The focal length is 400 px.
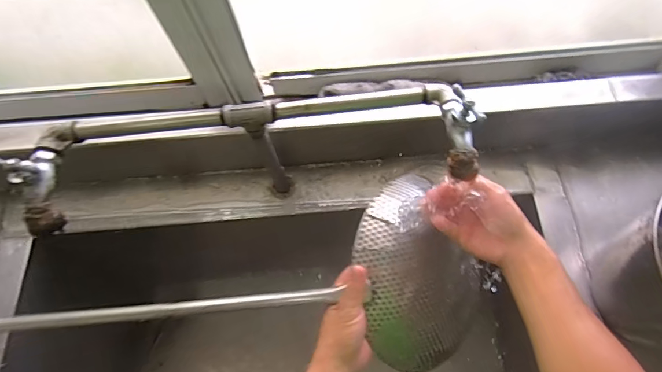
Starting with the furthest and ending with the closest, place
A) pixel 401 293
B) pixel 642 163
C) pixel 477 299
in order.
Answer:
pixel 642 163 > pixel 477 299 > pixel 401 293

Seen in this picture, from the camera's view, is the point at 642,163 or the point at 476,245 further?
the point at 642,163

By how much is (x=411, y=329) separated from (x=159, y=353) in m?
0.62

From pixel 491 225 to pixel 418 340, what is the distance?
17.6 centimetres

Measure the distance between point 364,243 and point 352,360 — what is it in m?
0.14

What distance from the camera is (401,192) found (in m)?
0.54

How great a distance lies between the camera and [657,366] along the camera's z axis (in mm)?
1499

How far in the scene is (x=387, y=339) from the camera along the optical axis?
49.6 centimetres

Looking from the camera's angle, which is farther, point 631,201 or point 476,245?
point 631,201

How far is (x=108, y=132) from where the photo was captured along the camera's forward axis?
1.821 ft

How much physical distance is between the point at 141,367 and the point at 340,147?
616mm

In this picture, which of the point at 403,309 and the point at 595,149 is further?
the point at 595,149

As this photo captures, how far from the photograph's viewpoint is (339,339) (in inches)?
18.11

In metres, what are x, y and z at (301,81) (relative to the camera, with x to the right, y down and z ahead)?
(-0.047, -0.178, 0.708)

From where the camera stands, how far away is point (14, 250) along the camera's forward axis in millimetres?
718

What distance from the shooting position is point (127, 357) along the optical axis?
2.724ft

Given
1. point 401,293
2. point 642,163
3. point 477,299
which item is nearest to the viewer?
point 401,293

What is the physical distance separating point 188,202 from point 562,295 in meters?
0.59

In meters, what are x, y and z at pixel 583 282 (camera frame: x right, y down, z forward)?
(0.386, 0.146, 0.570)

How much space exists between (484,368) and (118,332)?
767 millimetres

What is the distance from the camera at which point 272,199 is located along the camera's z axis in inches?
27.45

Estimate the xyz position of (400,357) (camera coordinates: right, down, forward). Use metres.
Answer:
(0.091, 0.222, 0.505)

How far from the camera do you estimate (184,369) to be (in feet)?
2.94
